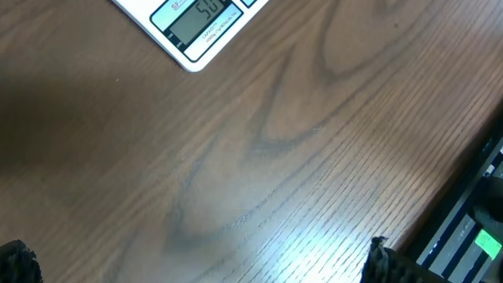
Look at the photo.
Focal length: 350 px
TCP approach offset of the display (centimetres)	25.4
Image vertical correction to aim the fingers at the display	up
